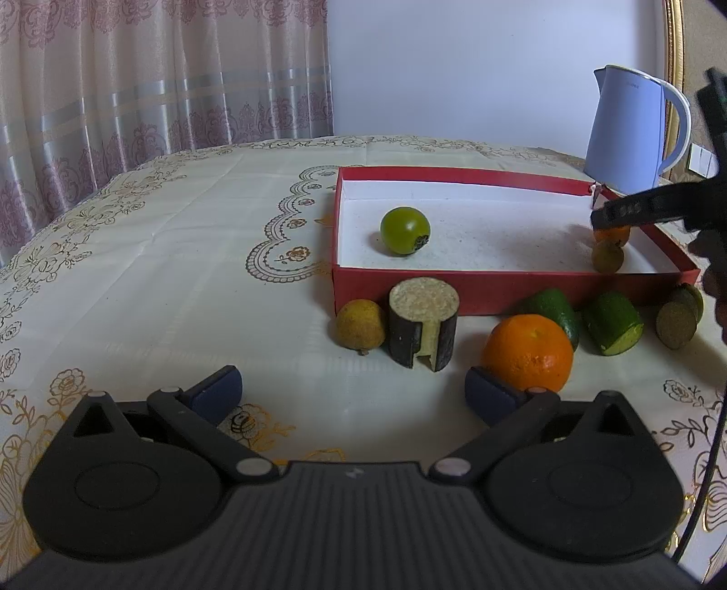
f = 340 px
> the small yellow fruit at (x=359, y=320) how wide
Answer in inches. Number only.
1.0
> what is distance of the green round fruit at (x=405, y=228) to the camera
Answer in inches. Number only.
9.1
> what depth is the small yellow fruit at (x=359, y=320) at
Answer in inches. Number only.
6.6
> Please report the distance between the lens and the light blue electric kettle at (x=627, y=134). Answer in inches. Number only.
15.6
